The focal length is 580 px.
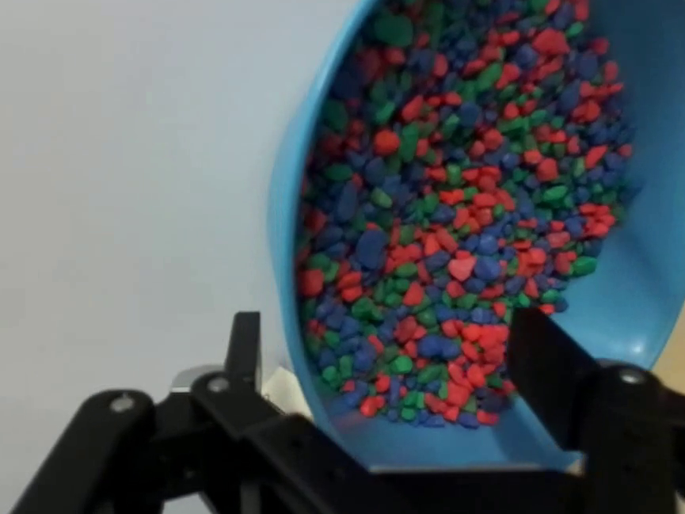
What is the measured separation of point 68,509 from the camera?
81 mm

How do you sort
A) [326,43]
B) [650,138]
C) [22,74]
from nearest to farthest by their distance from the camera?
[22,74]
[326,43]
[650,138]

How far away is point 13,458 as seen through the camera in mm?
165

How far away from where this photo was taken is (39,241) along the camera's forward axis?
0.158 m

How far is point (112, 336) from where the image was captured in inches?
6.91

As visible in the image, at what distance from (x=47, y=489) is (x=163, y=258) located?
10.2cm

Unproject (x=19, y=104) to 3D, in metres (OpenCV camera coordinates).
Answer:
(-0.086, -0.041, 0.148)

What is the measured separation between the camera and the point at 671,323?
8.87 inches

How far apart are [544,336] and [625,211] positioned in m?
0.108

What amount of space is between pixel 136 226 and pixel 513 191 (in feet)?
0.432

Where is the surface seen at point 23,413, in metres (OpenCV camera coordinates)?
(-0.095, 0.047, 0.165)

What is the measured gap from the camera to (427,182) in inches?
7.89

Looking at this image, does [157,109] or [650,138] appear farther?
[650,138]

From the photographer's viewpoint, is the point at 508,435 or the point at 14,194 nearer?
the point at 14,194

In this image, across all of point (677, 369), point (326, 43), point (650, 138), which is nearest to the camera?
point (326, 43)

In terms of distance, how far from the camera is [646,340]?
0.227m

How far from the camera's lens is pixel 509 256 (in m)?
0.219

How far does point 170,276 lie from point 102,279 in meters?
0.021

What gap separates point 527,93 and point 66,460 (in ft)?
0.582

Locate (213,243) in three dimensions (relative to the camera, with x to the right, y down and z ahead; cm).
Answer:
(-4.3, -0.4, 18.9)

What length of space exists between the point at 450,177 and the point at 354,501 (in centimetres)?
14.1

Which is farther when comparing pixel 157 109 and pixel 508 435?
pixel 508 435

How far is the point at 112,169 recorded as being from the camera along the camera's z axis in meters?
0.165
